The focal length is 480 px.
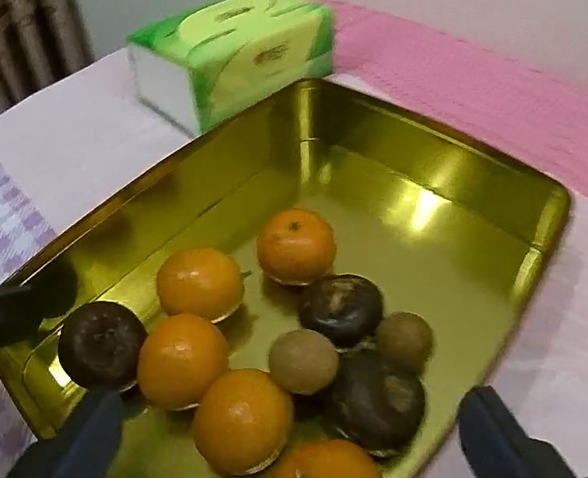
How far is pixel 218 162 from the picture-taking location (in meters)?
0.262

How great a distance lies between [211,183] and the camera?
0.866 feet

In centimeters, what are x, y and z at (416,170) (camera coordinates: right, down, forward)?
(7.2, -4.0, 27.4)

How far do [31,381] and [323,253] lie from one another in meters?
0.156

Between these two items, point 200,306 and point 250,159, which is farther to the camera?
point 250,159

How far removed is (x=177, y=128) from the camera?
1.102 ft

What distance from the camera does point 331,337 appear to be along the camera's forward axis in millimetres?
196

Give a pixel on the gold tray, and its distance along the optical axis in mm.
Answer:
(457, 139), 242 mm

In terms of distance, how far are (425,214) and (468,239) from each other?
0.028 meters

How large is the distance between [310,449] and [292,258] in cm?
9.1

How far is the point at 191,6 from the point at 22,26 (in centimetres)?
51.6

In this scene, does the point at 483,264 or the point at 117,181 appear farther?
the point at 117,181

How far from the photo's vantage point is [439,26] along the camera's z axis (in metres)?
0.431

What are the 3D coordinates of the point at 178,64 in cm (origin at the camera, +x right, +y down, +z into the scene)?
(-7.5, -11.5, 29.3)

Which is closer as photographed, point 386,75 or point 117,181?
point 117,181

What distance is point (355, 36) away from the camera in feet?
1.404

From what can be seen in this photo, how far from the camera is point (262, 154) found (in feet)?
0.942

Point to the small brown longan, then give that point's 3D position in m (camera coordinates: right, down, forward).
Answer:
[303,361], at (0.003, 0.043, 0.165)

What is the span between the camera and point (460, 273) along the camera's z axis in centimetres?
23.4
